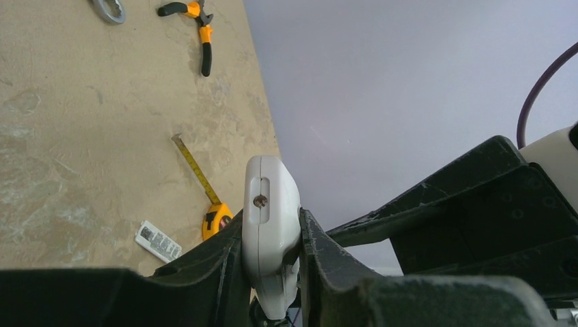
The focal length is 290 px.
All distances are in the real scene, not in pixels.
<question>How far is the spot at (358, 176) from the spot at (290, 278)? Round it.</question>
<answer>The direct distance between the spot at (358, 176) and the spot at (290, 278) works out to 0.67 m.</answer>
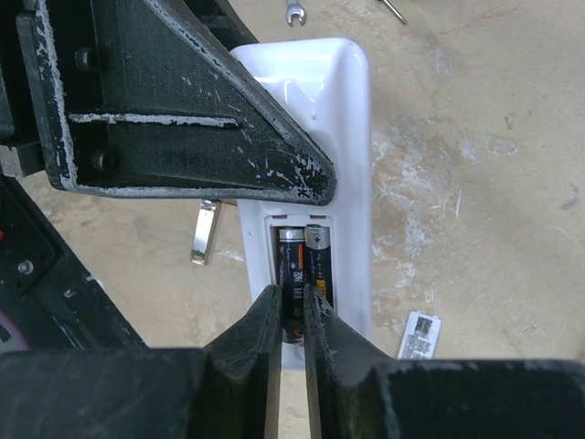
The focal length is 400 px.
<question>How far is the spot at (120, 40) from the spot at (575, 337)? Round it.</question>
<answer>The direct distance between the spot at (120, 40) and the spot at (575, 337) works out to 0.32 m.</answer>
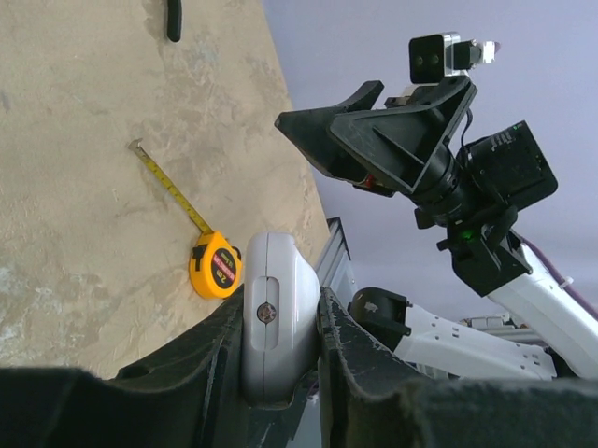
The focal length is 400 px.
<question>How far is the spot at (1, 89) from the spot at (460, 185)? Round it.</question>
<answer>The direct distance between the spot at (1, 89) and the spot at (460, 185) works out to 0.34 m.</answer>
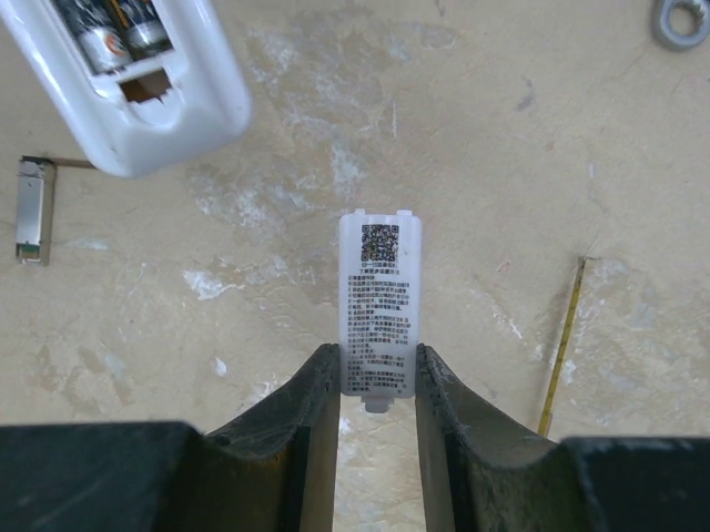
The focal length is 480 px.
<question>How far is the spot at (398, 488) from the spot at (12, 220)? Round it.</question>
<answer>The direct distance between the spot at (398, 488) and the spot at (12, 220) works out to 0.27 m.</answer>
